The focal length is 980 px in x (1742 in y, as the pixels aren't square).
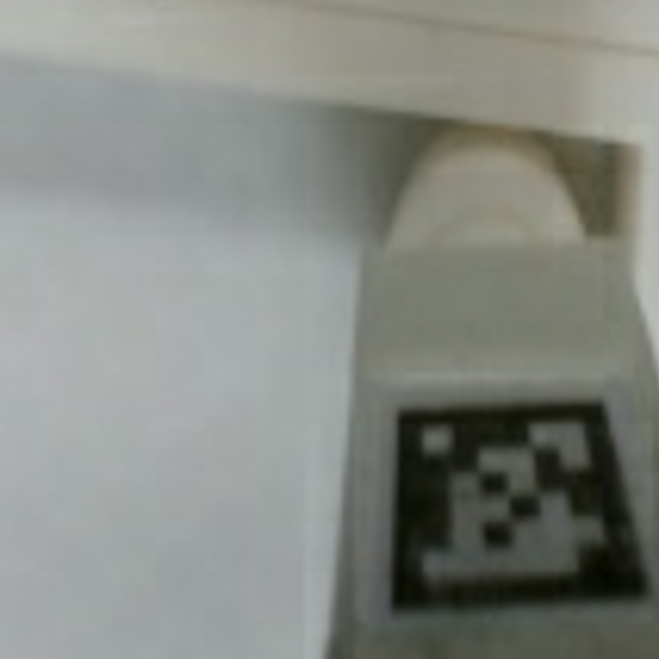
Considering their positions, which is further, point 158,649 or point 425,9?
point 158,649

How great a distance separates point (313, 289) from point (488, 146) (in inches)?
1.42

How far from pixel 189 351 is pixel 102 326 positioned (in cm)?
1.4

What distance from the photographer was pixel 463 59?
12.4 centimetres

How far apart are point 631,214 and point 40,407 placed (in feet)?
0.314

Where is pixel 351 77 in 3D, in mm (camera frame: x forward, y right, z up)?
(126, 3, 18)

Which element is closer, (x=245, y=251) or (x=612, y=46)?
(x=612, y=46)

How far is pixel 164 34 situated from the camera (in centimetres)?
12.9

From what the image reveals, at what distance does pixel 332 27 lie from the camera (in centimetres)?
12.6

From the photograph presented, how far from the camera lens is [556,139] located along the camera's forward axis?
13.2cm

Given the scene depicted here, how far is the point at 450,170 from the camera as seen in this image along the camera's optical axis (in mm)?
133

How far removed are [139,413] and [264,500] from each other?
0.021 meters

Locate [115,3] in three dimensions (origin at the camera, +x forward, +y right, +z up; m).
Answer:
(0.129, -0.027, 0.023)

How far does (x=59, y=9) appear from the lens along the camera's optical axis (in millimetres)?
130

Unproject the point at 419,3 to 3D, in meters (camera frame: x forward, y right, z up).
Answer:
(0.124, 0.011, 0.023)

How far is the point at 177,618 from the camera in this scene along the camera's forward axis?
0.549 ft

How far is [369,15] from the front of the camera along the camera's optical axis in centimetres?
12.5

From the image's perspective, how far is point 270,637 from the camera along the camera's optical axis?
16.5 centimetres

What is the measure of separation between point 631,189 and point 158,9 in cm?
6.2

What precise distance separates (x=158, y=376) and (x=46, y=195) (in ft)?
0.075
